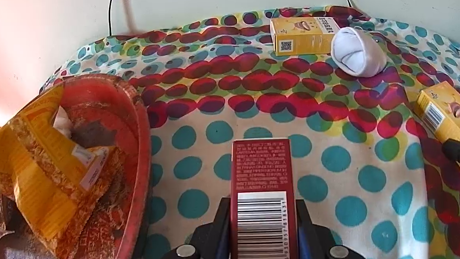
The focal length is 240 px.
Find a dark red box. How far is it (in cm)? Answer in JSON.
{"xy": [262, 187], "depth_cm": 10.2}
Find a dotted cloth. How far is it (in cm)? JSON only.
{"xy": [212, 82], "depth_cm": 26.2}
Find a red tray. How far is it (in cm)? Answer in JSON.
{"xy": [115, 119], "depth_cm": 23.1}
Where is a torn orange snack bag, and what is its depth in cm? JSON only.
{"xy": [56, 180], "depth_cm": 12.1}
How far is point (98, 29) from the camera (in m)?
0.345
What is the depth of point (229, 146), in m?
0.202
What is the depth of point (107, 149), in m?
0.171
